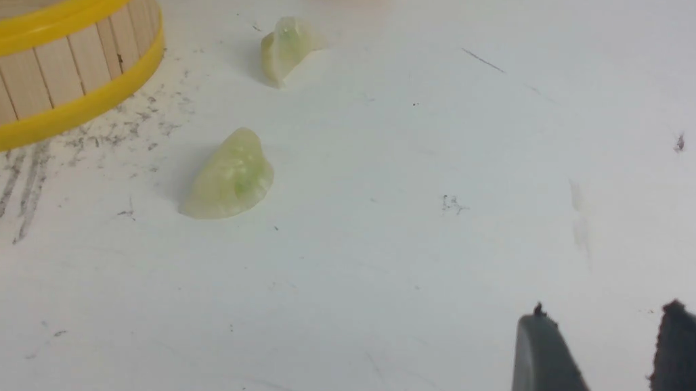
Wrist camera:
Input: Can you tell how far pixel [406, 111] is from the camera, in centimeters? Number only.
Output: 37.1
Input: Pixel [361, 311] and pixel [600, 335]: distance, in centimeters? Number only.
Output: 10.0
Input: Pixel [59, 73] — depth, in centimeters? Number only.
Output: 33.1
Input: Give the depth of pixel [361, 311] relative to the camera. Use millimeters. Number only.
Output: 262
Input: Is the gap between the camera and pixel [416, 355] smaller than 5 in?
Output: No.
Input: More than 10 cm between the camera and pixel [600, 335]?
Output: Yes.
